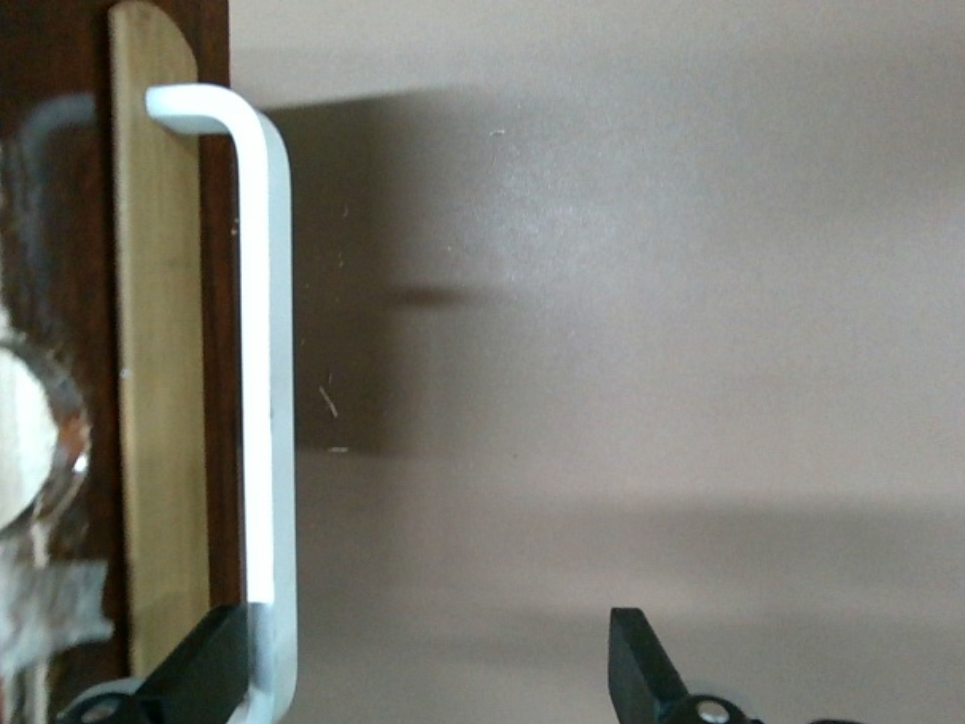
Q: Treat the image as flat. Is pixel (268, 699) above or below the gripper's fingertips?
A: below
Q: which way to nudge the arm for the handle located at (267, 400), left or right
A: left
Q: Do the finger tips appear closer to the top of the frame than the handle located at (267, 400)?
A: no
